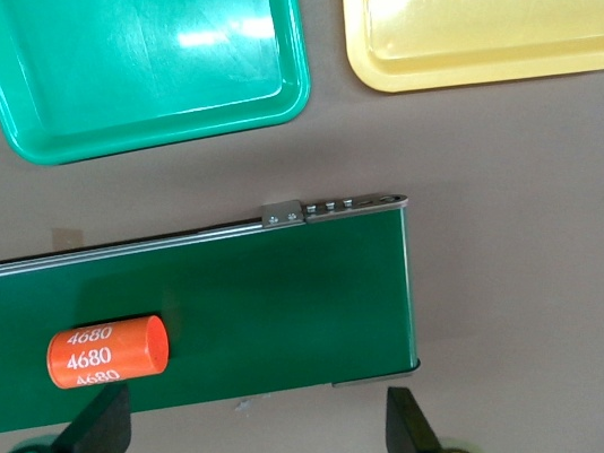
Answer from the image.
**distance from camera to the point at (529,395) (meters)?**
0.487 m, roughly.

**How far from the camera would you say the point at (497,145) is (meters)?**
Roughly 0.398 m from the viewpoint.

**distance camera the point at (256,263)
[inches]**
13.7 in, roughly.

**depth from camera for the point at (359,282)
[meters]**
I'd estimate 0.358 m.

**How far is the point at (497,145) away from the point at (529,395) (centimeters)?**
I'd say 28.9 cm.

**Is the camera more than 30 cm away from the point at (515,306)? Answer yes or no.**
Yes.

